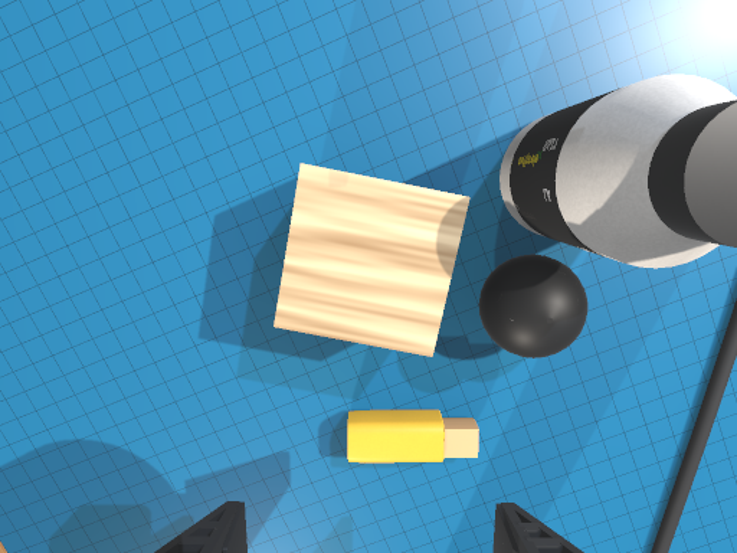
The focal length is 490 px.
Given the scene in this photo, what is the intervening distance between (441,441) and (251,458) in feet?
0.29

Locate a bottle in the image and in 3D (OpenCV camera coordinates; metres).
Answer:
(631,172), at (0.061, -0.024, 0.113)

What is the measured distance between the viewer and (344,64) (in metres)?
0.19

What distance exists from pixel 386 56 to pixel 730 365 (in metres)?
0.19

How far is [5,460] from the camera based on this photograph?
226 millimetres

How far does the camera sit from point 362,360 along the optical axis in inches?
8.47

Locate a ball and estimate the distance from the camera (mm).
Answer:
[533, 306], 170 mm

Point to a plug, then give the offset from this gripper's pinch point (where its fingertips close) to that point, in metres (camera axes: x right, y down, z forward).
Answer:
(409,437), offset (0.017, 0.001, 0.075)

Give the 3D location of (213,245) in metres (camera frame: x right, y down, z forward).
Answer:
(-0.065, -0.013, 0.206)

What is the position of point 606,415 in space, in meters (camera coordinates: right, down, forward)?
(0.107, 0.062, 0.219)

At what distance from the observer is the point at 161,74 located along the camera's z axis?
0.631 ft

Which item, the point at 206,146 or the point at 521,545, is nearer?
the point at 521,545

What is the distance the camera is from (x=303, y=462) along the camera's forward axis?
0.23m

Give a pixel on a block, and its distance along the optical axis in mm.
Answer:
(369, 259), 153 mm

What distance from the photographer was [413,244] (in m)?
0.15

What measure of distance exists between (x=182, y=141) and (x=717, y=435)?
26.6 centimetres

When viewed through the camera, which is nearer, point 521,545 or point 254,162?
point 521,545

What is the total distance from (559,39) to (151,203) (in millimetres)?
175

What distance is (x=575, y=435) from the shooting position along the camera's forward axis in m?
0.22

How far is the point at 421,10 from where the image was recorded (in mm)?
187

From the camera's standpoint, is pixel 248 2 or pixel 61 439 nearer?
pixel 248 2
